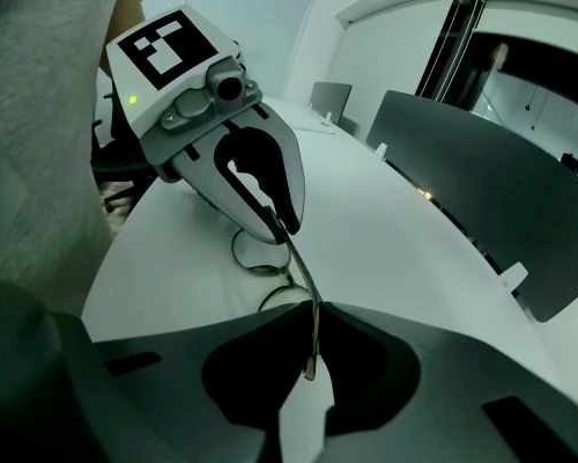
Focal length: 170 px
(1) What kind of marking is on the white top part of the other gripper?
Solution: A black-and-white square marker
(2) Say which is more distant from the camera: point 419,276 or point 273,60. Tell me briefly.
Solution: Point 273,60 is more distant.
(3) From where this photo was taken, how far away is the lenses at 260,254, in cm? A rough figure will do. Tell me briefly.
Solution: About 17 cm from the camera.
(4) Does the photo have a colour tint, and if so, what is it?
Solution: Yes, a slight green tint
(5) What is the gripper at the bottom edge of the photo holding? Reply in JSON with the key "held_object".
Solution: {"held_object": "glasses"}
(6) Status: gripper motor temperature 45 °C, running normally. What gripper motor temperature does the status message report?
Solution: The status message reports a gripper motor temperature of 45 °C.
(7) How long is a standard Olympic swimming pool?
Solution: A standard Olympic swimming pool is 50 metres long.
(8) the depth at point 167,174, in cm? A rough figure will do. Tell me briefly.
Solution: Close to 13 cm.
